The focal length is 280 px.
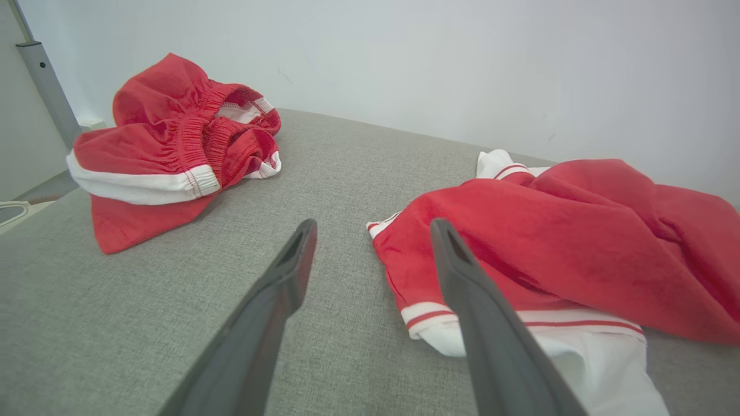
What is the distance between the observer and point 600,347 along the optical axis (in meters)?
0.15

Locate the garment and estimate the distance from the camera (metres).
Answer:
[578, 231], 0.171 metres

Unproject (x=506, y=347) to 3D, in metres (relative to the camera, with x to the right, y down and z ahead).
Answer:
(0.031, 0.029, 0.061)

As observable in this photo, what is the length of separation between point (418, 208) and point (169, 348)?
183 millimetres

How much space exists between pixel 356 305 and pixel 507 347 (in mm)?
132

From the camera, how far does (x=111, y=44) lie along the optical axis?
0.62 meters

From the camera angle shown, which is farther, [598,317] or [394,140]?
[394,140]

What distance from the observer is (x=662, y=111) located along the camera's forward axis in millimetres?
494

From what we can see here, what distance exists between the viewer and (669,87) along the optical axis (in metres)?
0.47

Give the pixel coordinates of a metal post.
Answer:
(40, 75)

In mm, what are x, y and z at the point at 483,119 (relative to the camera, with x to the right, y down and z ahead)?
(233, -209, 568)

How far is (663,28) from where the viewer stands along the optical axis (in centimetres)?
42.7

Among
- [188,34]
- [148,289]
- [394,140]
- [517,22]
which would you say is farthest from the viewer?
[188,34]

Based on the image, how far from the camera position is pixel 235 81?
615mm

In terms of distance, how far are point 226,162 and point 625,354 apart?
1.091 feet

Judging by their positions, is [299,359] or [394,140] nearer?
[299,359]

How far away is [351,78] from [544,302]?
1.803 ft

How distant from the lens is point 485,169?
0.33 meters

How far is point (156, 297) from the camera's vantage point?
17.6 centimetres
